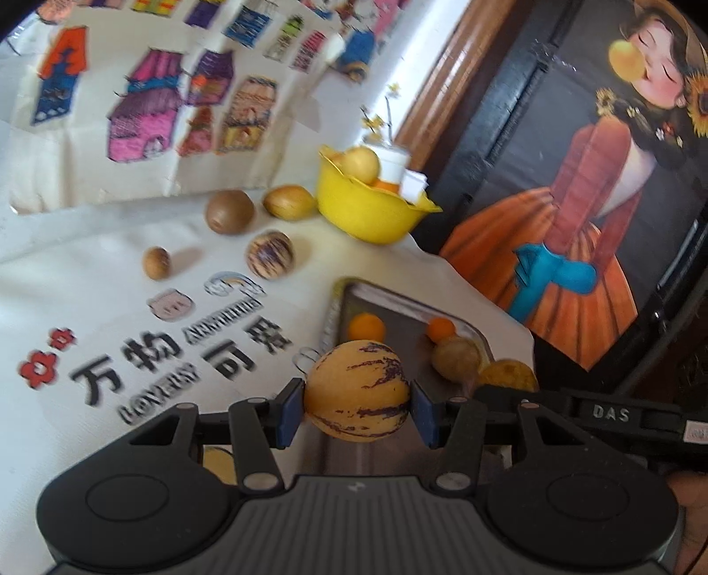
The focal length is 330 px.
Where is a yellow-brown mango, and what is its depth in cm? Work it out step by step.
Position in the image: (290, 202)
Opposite edges: (262, 203), (316, 203)
Size in pixels = 316 - 262 = 54 px
Real size ≈ 7.8 cm
Depth = focal length * real size / size in pixels = 330 * 7.8 / 54 = 47.7 cm
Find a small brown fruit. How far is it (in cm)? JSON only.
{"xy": [156, 262], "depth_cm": 24.0}
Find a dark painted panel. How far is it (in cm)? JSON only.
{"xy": [575, 199], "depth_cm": 66.6}
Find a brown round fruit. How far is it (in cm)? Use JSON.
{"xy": [229, 211], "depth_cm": 33.7}
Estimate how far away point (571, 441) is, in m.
0.07
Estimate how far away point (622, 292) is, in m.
0.70
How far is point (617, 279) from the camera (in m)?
0.69
